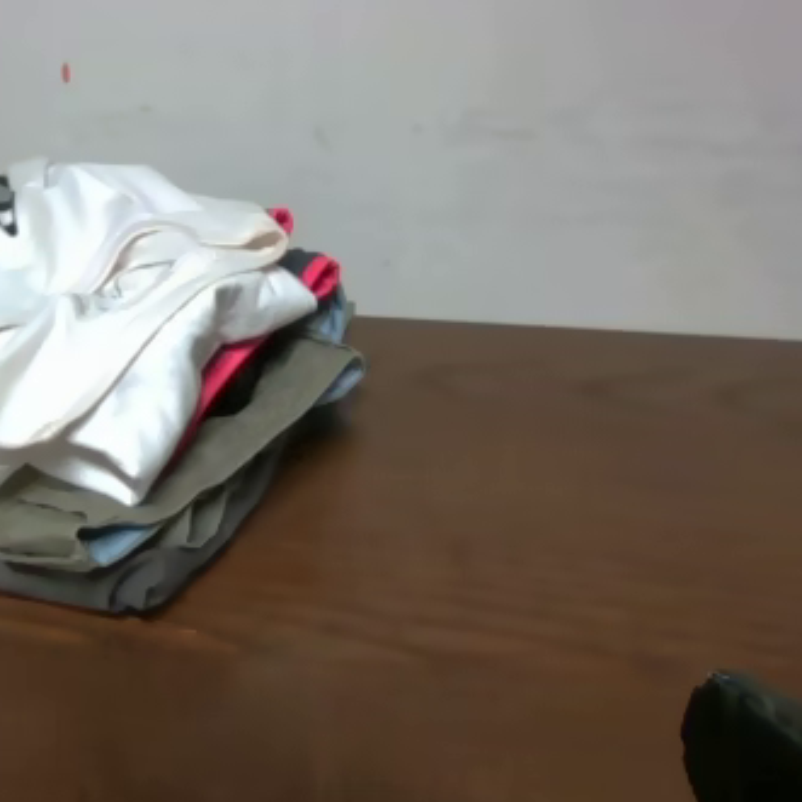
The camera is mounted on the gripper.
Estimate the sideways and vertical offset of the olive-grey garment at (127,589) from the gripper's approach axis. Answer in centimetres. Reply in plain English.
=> In the tool frame, pointing the fingers straight at the olive-grey garment at (127,589) calls for a shift of 7.6 cm left and 11.9 cm down.
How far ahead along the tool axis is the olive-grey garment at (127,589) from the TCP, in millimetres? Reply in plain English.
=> For the fingertips to be even with the olive-grey garment at (127,589), the arm must advance 182 mm.
